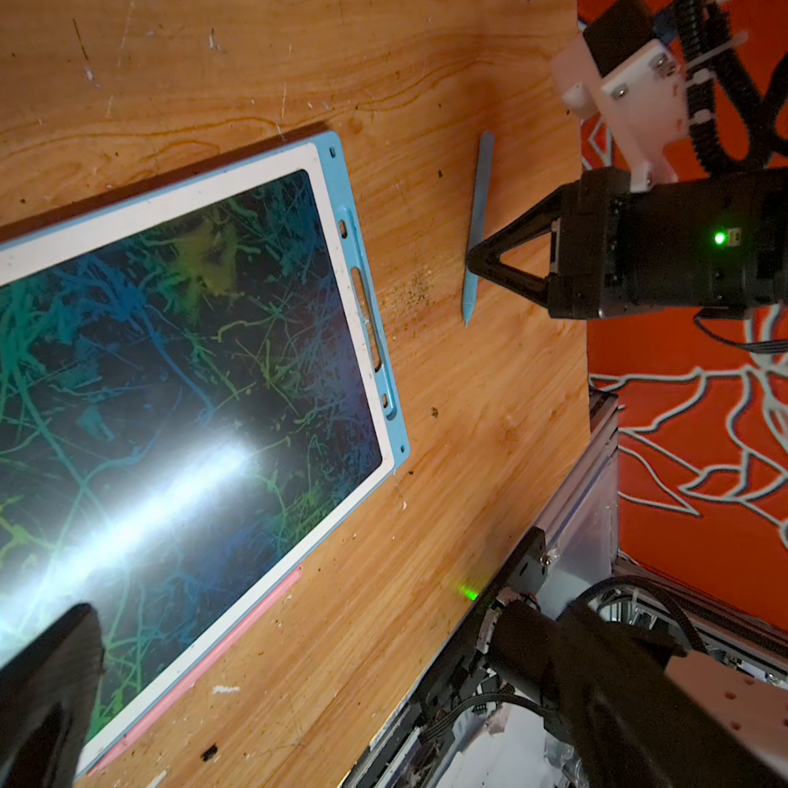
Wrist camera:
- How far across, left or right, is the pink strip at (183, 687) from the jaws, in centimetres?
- left by 6.9 centimetres
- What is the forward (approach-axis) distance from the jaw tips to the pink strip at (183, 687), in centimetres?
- roughly 6.9 centimetres
